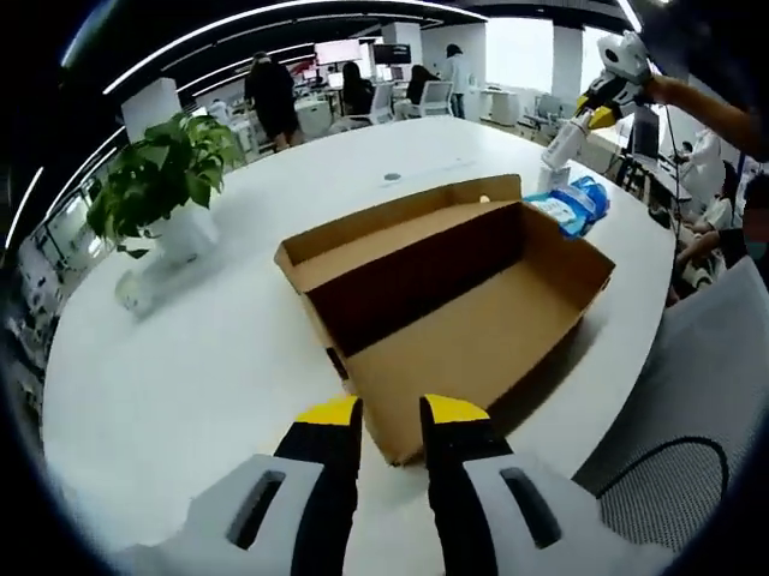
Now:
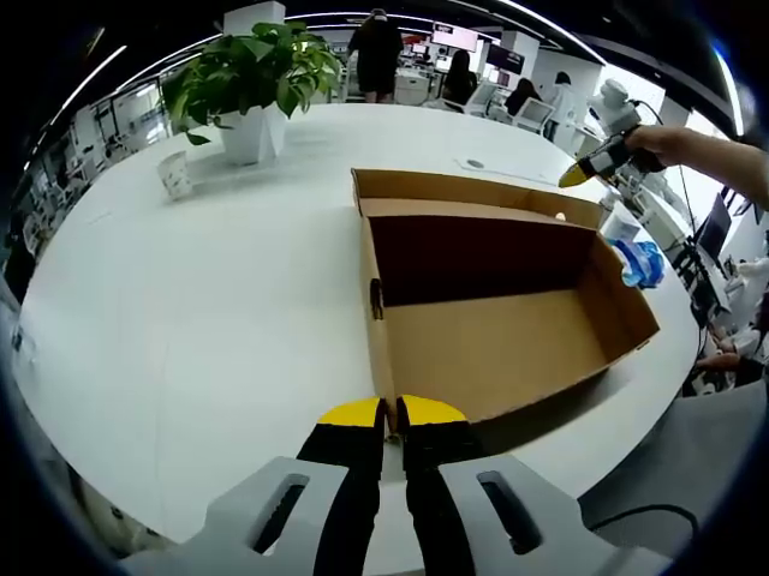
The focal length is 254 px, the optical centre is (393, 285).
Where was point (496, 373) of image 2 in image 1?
[473, 371]
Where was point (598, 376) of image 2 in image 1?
[575, 328]
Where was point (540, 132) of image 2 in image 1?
[448, 110]
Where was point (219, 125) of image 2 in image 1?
[150, 236]
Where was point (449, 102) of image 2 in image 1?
[354, 116]
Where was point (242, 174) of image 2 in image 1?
[188, 272]
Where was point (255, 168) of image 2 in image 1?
[198, 262]
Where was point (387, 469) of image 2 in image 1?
[412, 486]
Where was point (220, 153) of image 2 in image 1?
[161, 257]
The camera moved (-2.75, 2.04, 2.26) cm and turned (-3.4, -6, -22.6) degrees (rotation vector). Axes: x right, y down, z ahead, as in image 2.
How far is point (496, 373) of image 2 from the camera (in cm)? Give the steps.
In image 1: (473, 371)
Lens distortion: too large to triangulate
Depth by eye ≈ 20.7 cm
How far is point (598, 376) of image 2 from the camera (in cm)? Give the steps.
In image 1: (575, 328)
Lens distortion: too large to triangulate
Depth by eye ≈ 21.5 cm
